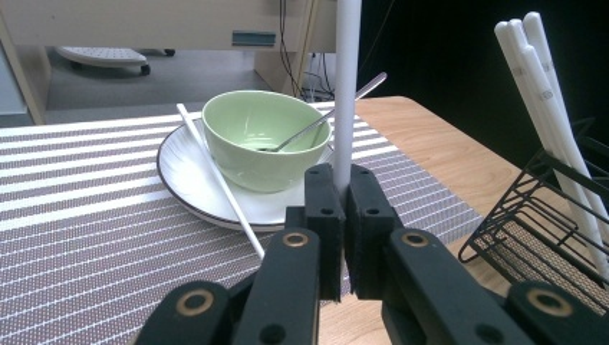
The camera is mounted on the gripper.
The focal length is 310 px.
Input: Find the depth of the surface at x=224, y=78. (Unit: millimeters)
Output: 1884
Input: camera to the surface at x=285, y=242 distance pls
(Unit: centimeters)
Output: 7.0
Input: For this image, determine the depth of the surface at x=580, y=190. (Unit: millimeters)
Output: 208
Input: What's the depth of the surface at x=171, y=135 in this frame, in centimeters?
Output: 31.0
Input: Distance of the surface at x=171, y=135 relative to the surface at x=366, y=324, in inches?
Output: 9.7
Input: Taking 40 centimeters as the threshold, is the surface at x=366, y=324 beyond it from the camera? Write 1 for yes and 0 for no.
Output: 0
